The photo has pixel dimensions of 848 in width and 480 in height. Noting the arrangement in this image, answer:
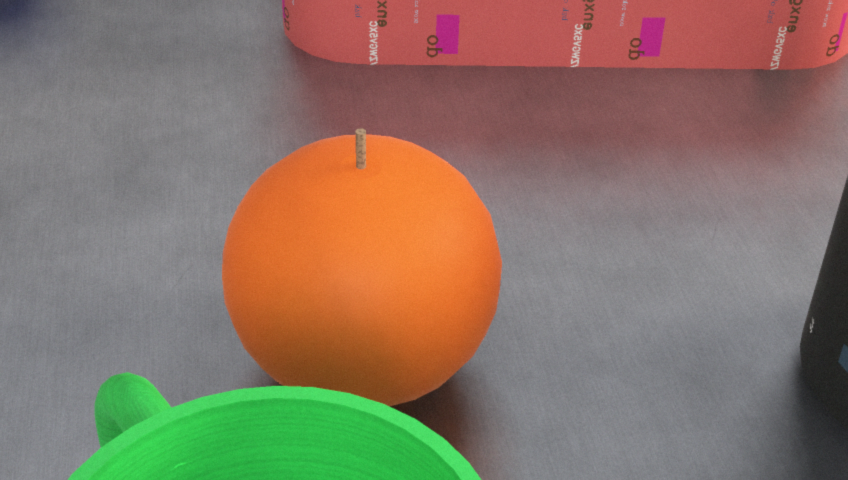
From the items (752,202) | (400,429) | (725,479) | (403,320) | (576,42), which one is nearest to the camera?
(400,429)

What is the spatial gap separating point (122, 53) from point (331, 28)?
80 millimetres

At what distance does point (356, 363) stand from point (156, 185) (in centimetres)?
14.0

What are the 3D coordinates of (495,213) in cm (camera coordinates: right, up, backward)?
(2.3, 0.8, -39.6)

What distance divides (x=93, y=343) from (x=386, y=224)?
0.346ft

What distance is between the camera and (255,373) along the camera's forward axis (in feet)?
1.11

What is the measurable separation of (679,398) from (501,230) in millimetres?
84

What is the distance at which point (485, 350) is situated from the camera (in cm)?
34.8

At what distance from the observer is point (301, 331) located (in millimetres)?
292

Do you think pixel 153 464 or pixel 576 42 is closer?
pixel 153 464

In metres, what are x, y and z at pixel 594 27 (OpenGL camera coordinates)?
(0.063, 0.078, -0.457)

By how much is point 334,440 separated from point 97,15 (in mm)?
312

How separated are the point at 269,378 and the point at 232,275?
0.145ft

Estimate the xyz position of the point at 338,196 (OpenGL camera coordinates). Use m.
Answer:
(-0.020, 0.010, -0.294)

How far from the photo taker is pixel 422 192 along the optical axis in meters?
0.30

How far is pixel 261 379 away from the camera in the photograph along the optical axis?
33.7cm

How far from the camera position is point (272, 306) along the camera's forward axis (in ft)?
0.96

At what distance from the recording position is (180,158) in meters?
0.42

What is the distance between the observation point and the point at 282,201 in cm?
29.8

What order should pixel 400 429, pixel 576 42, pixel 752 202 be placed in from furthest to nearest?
pixel 576 42, pixel 752 202, pixel 400 429

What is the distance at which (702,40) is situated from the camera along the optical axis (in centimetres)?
46.1

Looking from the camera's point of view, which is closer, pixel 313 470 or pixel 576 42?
pixel 313 470

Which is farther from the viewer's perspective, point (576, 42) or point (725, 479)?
point (576, 42)
